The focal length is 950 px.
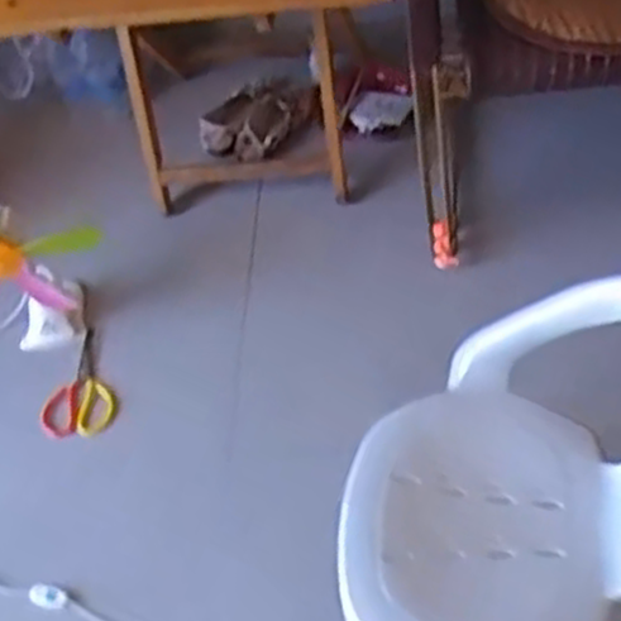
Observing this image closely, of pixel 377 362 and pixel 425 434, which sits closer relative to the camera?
pixel 425 434

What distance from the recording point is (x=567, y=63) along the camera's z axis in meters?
1.245

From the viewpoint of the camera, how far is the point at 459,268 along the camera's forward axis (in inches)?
66.66

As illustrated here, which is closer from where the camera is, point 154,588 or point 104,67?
point 154,588

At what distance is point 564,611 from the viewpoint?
3.259 ft

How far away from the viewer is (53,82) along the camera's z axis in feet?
6.506

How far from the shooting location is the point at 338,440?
161.6 cm

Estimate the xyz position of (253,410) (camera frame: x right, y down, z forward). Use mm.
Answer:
(-92, 167, 1624)

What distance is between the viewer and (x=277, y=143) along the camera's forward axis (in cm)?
180.1

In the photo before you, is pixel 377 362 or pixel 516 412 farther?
pixel 377 362

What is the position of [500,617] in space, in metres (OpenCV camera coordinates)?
(0.202, 0.327, 1.004)

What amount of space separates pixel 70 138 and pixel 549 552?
1458mm

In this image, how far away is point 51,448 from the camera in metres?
1.532

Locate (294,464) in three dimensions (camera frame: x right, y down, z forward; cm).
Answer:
(-2.4, 25.3, 158.7)

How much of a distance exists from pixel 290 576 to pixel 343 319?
18.36 inches

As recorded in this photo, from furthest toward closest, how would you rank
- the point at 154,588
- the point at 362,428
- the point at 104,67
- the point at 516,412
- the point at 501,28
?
the point at 104,67, the point at 362,428, the point at 154,588, the point at 501,28, the point at 516,412

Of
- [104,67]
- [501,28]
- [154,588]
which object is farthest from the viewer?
[104,67]

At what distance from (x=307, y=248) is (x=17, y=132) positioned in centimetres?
73.3

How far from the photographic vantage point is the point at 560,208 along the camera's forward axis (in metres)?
1.626

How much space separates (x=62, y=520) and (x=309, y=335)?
0.501 meters

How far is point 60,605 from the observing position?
4.507 ft

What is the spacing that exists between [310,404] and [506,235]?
0.453 meters

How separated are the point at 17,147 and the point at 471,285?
3.395 feet
